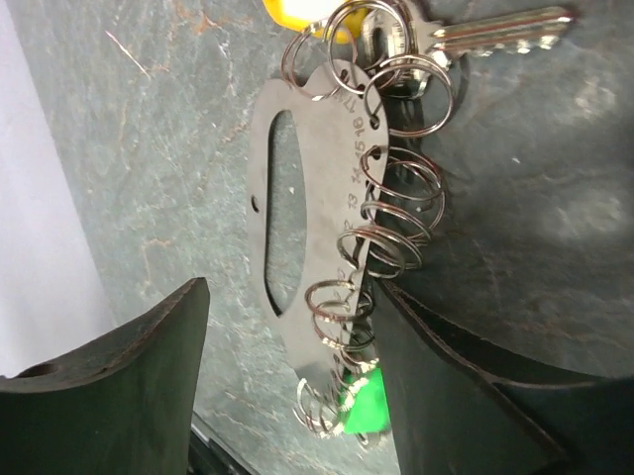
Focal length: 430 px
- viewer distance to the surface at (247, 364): 271mm
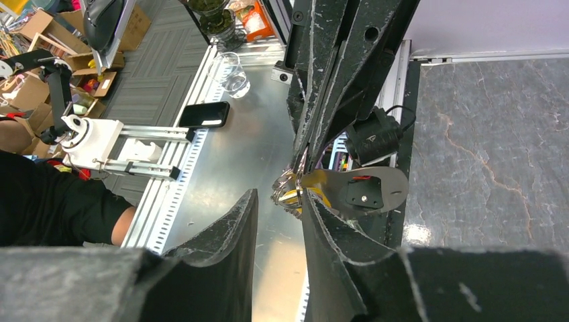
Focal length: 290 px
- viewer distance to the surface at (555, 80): 528mm
